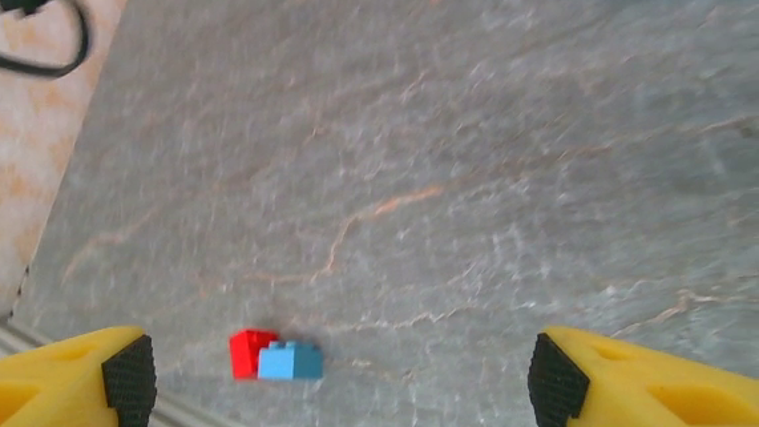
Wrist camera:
The blue lego at column 287, row 361 is at a depth of 35.0 centimeters.
The breadth of the blue lego at column 287, row 361 is about 2.4 centimeters.
From the lens, the red lego at column 246, row 343 is about 37.4 centimeters away.
Measured along its longest side, the blue lego at column 287, row 361 is about 4.4 centimeters.
